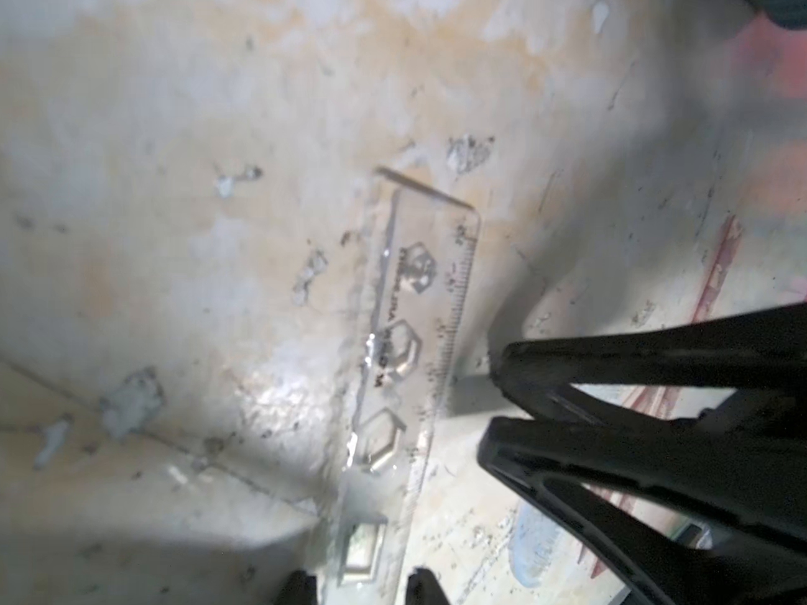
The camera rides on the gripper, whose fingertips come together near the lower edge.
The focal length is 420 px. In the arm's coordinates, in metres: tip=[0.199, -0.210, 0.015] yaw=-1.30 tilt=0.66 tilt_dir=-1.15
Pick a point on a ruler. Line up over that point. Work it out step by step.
Ruler: pixel (421, 228)
Spot straight below the gripper: (349, 567)
Gap right in the picture ≈ 0.018 m
Gap up in the picture ≈ 0.073 m
Picture right, in the arm's axes = (cos(yaw), sin(yaw)) = (cos(-1.30), sin(-1.30)) = (0.267, -0.964)
Picture up, in the arm's axes = (-sin(yaw), cos(yaw)) = (0.964, 0.267)
Move = gap right × picture right + gap up × picture up = 0.018 × (0.267, -0.964) + 0.073 × (0.964, 0.267) = (0.075, 0.002) m
Target = tip + move = (0.199, -0.210) + (0.075, 0.002) = (0.274, -0.208) m
Length of the move = √(0.075² + 0.002²) = 0.075 m
Lined up before the move (within 0.02 m)? 0.075 ≥ 0.02, so no
